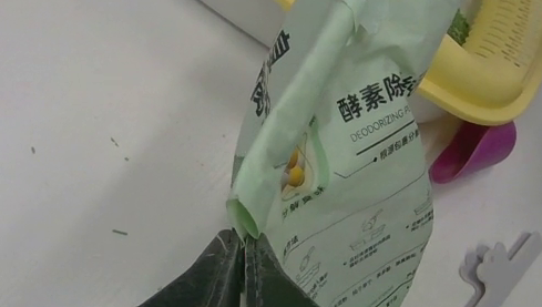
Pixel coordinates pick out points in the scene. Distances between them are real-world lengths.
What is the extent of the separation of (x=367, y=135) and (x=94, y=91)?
0.271 metres

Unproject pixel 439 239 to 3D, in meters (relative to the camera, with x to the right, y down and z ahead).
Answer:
(0.151, 0.078, 0.431)

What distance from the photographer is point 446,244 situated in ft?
1.411

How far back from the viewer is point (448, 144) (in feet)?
1.574

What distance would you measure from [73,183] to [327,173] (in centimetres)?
23.2

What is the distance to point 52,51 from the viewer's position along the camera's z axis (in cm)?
41.6

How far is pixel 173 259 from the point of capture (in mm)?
355

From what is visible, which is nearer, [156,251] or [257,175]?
[257,175]

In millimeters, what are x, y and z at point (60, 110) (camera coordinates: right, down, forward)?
(-172, -35, 390)

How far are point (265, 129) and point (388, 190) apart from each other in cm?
11.9

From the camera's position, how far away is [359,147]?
0.222 metres

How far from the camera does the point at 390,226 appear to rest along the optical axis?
0.834 feet

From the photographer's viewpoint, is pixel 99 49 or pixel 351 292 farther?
pixel 99 49

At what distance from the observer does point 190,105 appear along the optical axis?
42.8cm

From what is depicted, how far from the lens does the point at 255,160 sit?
0.133m

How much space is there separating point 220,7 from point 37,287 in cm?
30.0

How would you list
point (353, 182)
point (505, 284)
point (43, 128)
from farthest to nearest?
point (505, 284)
point (43, 128)
point (353, 182)

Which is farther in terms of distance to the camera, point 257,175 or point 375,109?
point 375,109

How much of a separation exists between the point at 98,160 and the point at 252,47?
0.631 ft

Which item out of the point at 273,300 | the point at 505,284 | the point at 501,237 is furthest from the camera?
the point at 501,237

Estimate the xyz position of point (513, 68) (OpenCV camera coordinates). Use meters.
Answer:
(0.212, -0.074, 0.429)

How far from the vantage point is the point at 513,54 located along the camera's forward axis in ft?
1.459

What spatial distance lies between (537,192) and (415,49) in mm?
343
